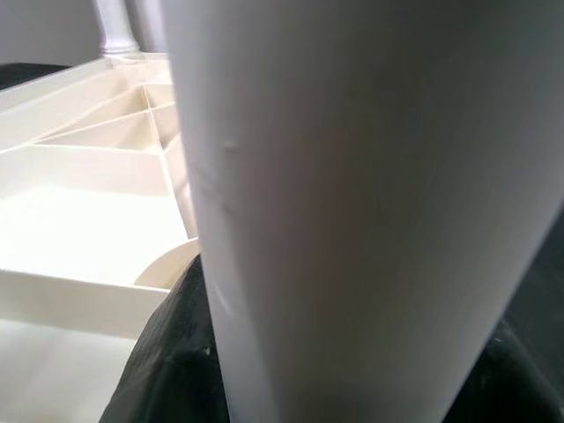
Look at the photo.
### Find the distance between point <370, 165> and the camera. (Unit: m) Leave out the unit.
0.047

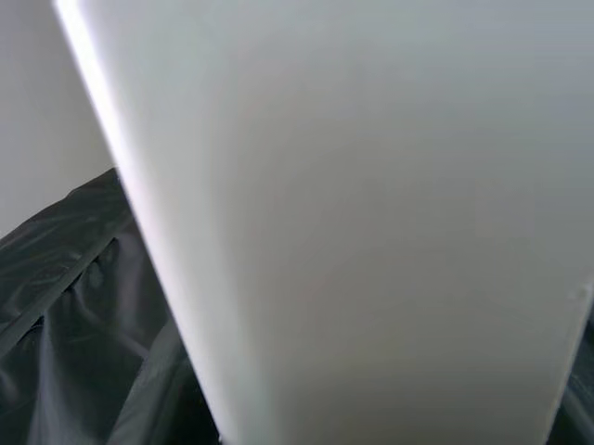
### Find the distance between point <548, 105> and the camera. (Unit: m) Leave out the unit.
0.047

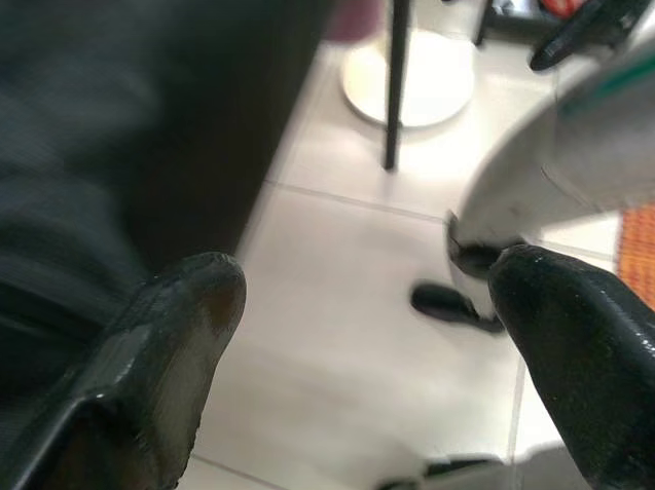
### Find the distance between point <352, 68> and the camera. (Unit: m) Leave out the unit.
0.914

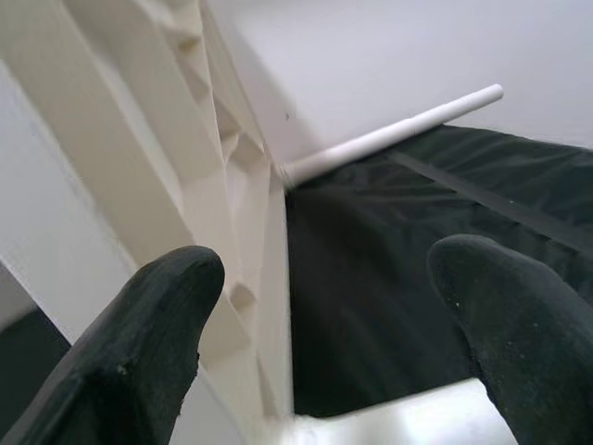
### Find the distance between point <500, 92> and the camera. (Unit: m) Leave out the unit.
0.584

